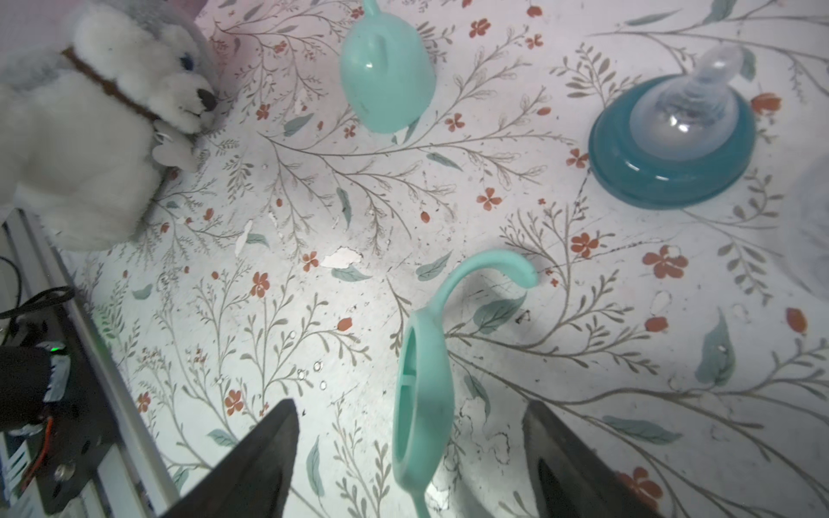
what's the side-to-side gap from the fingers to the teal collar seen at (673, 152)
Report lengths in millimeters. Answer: About 120 mm to the right, I think.
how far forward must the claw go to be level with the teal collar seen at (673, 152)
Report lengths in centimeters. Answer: Roughly 8 cm.
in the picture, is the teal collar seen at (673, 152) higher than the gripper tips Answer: Yes.
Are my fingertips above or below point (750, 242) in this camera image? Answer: The fingertips appear below point (750, 242) in the camera image.
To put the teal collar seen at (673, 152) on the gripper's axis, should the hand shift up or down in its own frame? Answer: The gripper should go up.
